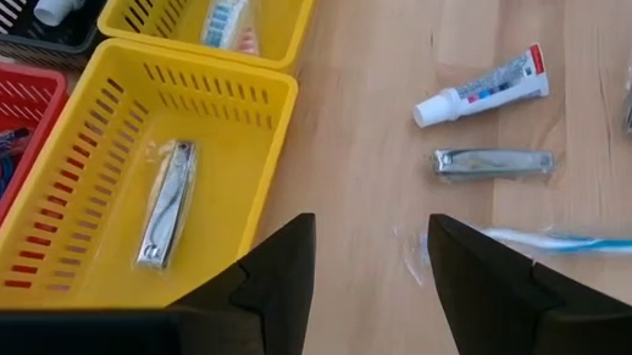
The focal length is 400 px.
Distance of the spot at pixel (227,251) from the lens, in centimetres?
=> About 23.8 centimetres from the camera.
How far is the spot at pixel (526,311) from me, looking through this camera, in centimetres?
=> The spot at pixel (526,311) sits about 5.9 centimetres away.
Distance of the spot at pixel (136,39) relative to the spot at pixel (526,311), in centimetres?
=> Close to 22.8 centimetres.
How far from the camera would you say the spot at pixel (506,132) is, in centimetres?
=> The depth is 25.7 centimetres.
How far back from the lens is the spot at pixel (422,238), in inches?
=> Somewhere near 9.4 inches.
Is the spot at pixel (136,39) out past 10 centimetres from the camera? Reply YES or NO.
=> YES
